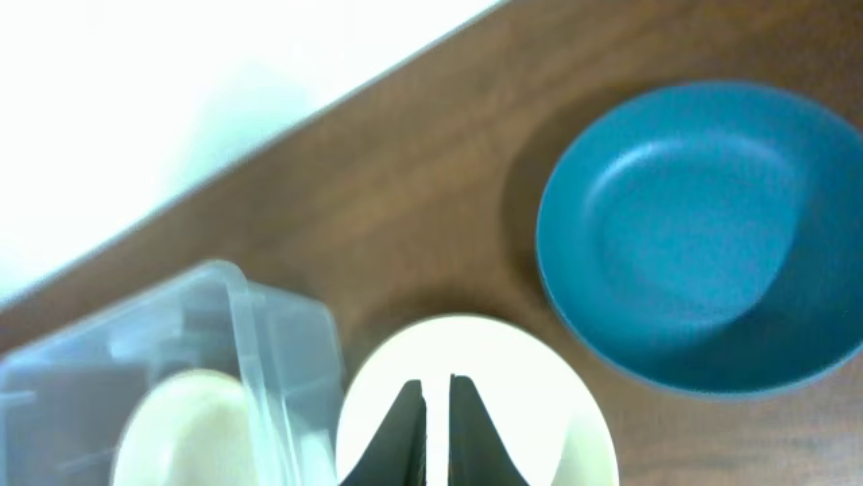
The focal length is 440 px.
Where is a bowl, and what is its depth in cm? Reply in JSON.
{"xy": [699, 223], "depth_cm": 31.9}
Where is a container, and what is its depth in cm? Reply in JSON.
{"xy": [178, 338], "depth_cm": 40.3}
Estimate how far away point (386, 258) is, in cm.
40.6
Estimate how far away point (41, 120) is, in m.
0.372
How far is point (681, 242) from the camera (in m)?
0.321
